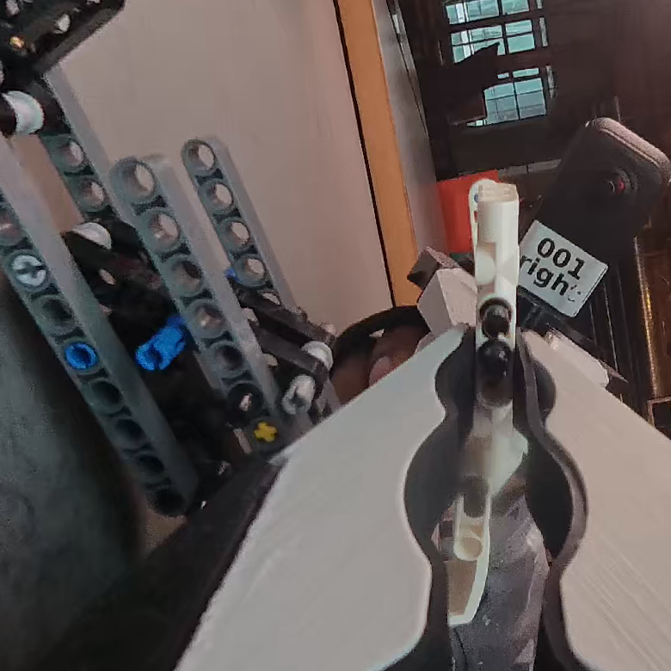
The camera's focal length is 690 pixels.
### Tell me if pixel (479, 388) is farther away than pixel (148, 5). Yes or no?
no

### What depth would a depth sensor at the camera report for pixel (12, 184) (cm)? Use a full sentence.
From the viewpoint of this photo, pixel (12, 184) is 13.0 centimeters away.

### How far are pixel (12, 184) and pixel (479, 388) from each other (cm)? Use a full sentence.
Pixel (12, 184) and pixel (479, 388) sit about 8.4 centimeters from each other.

